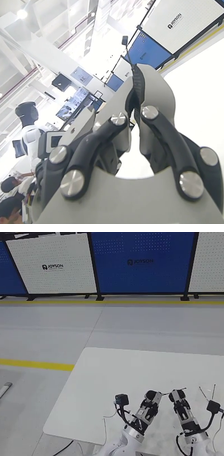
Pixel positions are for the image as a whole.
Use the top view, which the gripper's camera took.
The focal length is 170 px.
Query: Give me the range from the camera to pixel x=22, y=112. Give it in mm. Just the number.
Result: 1655
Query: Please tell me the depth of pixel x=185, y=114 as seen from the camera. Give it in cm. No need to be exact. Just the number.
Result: 37
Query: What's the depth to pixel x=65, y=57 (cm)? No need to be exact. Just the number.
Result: 479
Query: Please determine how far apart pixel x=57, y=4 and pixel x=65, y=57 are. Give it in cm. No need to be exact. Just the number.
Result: 245
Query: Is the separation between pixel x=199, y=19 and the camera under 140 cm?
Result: No
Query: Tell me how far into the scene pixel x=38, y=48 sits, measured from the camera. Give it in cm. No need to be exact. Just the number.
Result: 466
